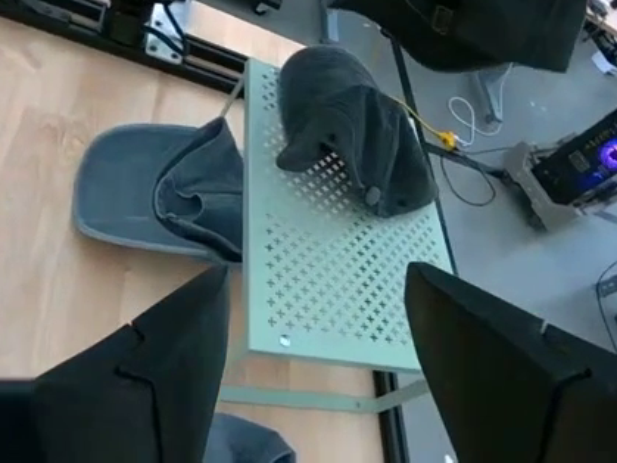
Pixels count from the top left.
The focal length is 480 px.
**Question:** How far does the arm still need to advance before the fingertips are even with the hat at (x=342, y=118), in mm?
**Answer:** 314

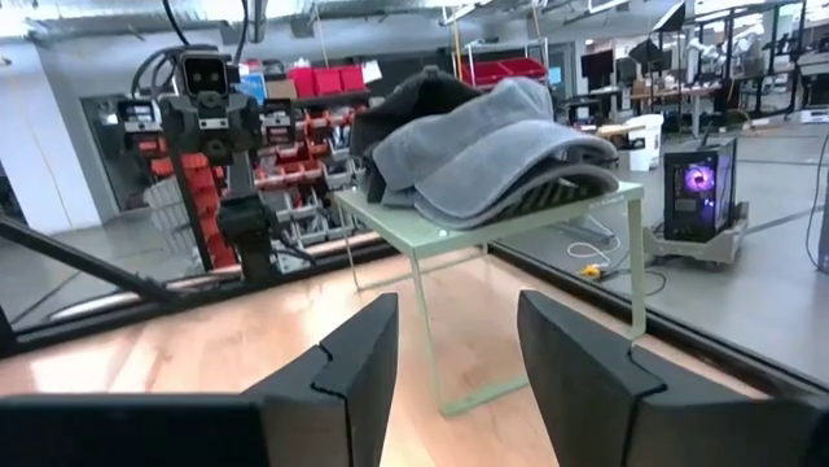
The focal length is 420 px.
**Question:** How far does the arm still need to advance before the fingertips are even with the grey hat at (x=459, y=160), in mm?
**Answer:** 248

